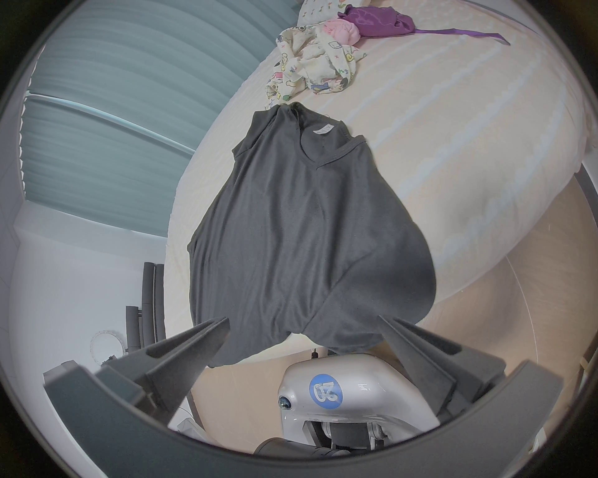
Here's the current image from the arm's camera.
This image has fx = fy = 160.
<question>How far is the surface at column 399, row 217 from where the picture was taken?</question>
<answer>Maybe 5.7 in.</answer>
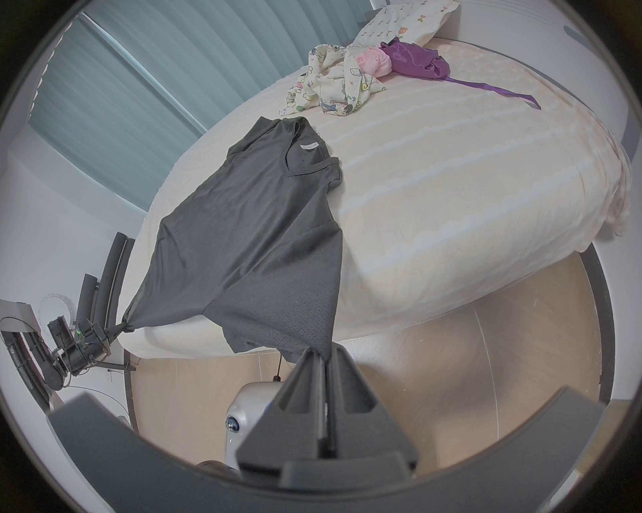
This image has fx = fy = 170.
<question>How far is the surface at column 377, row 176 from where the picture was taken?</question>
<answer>Maybe 7.8 in.</answer>
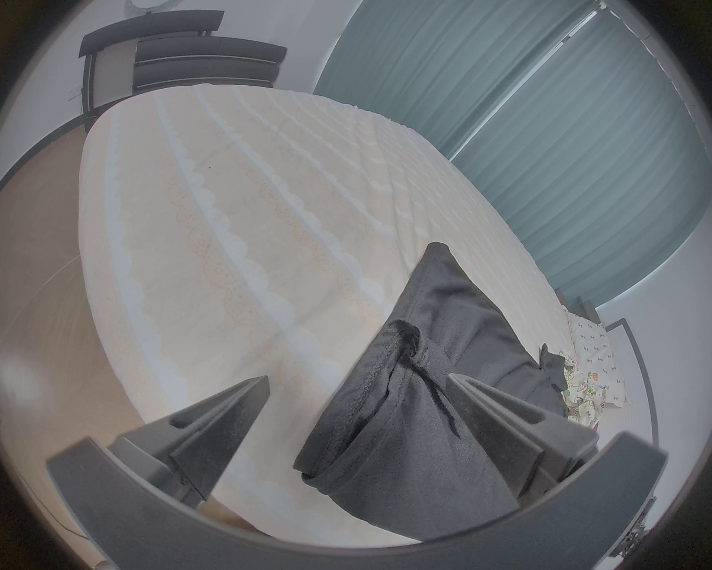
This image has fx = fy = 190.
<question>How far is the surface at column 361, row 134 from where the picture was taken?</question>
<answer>Maybe 15.9 in.</answer>
